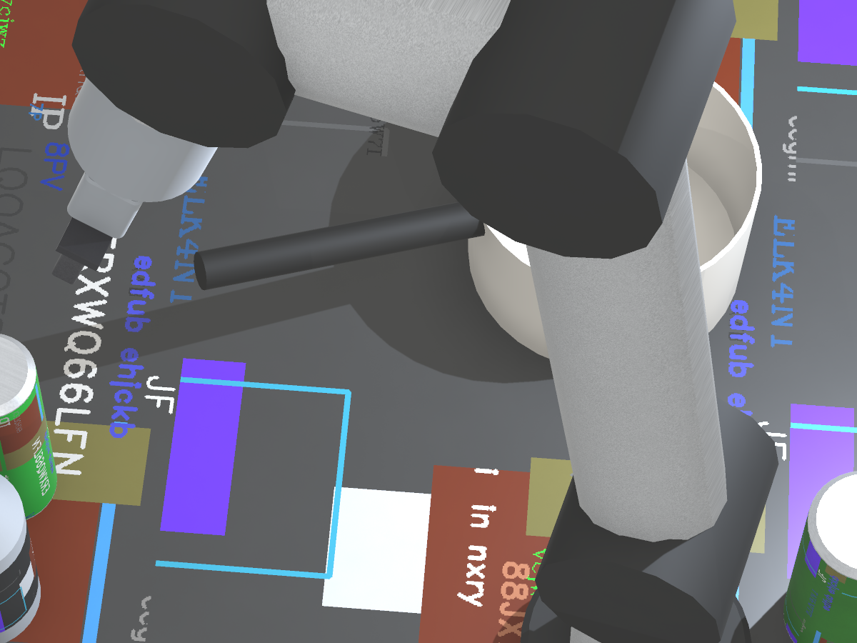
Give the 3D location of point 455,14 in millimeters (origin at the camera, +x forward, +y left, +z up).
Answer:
(1248, -11, 124)

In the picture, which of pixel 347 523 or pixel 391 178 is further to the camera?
pixel 391 178

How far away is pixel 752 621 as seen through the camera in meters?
1.738

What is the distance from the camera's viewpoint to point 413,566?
175.2 cm

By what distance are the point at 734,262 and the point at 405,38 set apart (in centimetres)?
56.4

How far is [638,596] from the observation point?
1.522 metres

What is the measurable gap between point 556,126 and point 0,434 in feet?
1.847

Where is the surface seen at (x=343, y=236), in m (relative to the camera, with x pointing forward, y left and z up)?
(1.732, 0.048, 0.048)

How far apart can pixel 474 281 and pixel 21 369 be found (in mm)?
312

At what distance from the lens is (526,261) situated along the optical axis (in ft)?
5.720

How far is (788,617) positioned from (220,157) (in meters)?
0.455

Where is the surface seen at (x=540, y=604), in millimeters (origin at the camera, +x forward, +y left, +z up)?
(1703, -62, -157)

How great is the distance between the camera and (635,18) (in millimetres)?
1224

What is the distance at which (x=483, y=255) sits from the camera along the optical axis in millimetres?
1793

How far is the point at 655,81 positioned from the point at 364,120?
69.9 cm

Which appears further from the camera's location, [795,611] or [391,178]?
[391,178]

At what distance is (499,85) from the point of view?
1.213 metres

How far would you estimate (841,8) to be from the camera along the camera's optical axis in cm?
195.2

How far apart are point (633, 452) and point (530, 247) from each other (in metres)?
0.145

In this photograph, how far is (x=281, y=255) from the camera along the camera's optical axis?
5.640 feet

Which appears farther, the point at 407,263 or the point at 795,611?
the point at 407,263
